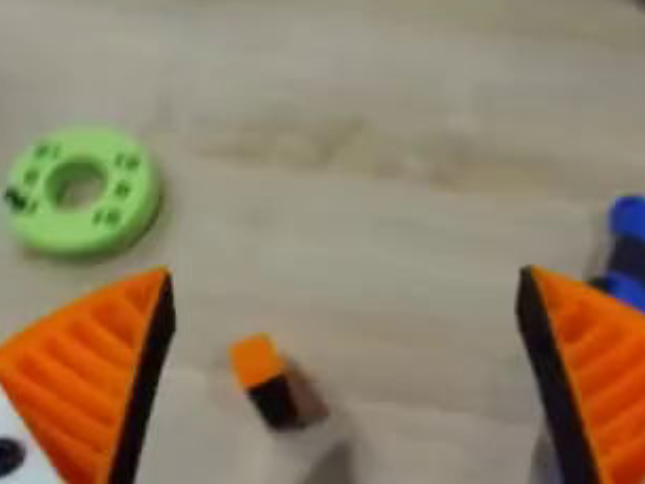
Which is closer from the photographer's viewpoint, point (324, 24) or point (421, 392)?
point (421, 392)

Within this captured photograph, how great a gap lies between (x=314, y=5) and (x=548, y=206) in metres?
0.218

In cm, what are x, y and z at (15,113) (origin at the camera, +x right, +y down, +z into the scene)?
(-20.0, -8.4, 51.0)

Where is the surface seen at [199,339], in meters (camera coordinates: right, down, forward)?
(-0.068, 0.054, 0.431)

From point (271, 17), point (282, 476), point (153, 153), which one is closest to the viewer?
point (282, 476)

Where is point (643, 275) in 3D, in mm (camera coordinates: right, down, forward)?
(165, 17, 394)

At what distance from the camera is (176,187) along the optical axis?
0.477 meters

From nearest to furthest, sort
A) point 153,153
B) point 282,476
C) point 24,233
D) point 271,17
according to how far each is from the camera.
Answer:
point 282,476, point 24,233, point 153,153, point 271,17

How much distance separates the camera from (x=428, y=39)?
52.1 centimetres

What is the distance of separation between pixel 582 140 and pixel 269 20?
22.5cm

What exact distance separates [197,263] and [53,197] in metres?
0.097

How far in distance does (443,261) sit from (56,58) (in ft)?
0.978

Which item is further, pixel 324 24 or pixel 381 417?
pixel 324 24

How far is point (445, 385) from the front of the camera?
0.411 metres

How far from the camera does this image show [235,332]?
0.431 m

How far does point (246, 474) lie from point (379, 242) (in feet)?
0.493

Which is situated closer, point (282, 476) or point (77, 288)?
point (282, 476)

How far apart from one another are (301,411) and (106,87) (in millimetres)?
256

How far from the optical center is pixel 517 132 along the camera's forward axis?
0.482 m

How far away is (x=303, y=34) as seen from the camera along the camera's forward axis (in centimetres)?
52.8

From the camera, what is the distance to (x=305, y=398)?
41.2 centimetres

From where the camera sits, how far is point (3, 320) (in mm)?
443

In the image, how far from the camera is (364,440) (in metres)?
0.400
